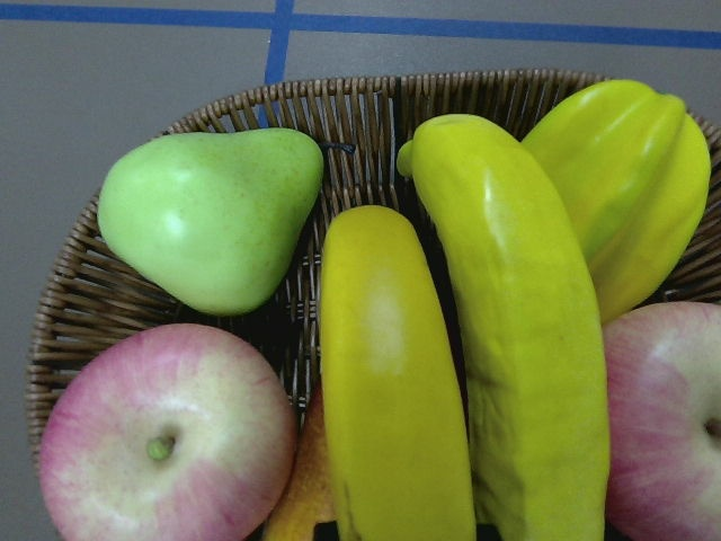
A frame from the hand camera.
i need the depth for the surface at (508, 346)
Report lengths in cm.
14.4 centimetres
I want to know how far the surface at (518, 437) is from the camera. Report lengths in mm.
144 millimetres
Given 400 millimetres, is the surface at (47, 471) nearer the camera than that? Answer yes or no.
Yes
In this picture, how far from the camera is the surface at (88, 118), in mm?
277 millimetres
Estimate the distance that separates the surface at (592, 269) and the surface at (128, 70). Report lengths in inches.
10.0 inches
